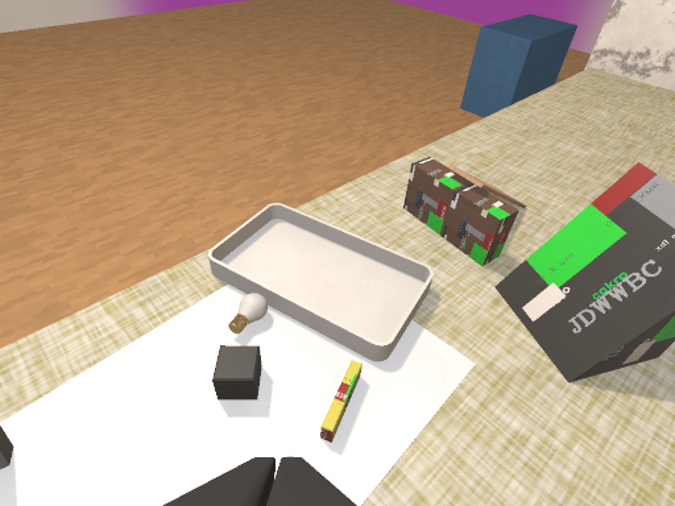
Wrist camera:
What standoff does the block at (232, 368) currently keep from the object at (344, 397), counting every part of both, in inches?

2.4

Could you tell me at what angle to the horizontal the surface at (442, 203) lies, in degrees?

90

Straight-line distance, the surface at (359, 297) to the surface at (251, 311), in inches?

4.5

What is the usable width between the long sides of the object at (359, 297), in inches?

4.5

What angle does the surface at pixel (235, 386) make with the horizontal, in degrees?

89

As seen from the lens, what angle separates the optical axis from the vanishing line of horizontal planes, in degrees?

42

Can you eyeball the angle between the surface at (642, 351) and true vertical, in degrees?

0

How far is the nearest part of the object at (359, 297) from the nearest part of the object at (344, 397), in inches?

0.8

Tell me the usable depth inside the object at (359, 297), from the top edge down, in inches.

0.8

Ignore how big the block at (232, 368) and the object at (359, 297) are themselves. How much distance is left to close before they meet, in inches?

2.3

